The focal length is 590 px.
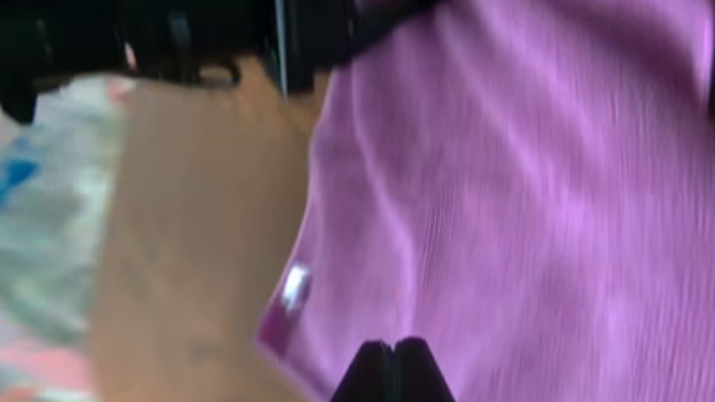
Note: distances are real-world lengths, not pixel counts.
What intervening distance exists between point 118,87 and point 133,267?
52.3cm

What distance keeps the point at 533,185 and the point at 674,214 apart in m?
0.058

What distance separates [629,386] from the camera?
0.186 meters

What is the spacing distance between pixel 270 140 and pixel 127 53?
21.9 cm

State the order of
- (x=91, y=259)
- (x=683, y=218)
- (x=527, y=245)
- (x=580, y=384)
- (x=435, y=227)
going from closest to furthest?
(x=683, y=218)
(x=580, y=384)
(x=527, y=245)
(x=435, y=227)
(x=91, y=259)

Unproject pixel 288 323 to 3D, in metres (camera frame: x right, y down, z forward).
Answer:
(-0.041, 0.074, 0.367)

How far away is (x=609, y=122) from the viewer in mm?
201

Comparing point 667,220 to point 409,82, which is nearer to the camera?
point 667,220

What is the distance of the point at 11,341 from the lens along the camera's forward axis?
118.7 centimetres

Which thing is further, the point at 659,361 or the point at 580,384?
the point at 580,384

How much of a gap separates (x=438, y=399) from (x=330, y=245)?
0.277 metres

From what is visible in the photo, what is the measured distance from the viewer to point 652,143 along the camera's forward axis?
0.187 metres

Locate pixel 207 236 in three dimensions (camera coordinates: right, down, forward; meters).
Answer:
(-0.133, 0.031, 0.534)

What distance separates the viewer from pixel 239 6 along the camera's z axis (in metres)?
0.231

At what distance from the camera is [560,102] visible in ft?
0.713

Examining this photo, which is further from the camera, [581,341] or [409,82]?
[409,82]

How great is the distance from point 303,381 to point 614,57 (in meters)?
0.245

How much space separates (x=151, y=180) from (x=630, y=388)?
64.0cm

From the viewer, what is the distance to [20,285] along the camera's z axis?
1.165m

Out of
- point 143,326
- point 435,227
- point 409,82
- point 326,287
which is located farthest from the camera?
point 143,326

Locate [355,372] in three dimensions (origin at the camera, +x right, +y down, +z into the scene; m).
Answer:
(0.000, 0.023, 0.081)

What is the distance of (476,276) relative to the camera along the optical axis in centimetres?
24.8

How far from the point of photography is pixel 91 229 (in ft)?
3.921
